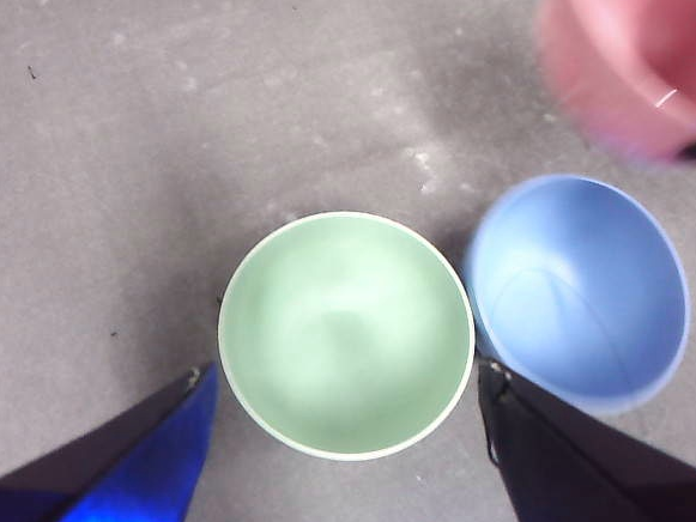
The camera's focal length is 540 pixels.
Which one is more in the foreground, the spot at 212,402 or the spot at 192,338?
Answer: The spot at 212,402.
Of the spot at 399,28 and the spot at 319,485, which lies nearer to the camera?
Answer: The spot at 319,485.
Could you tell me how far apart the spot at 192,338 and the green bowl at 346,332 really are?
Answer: 11.1 cm.
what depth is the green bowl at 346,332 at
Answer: 39.0 cm.
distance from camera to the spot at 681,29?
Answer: 32.5 cm.
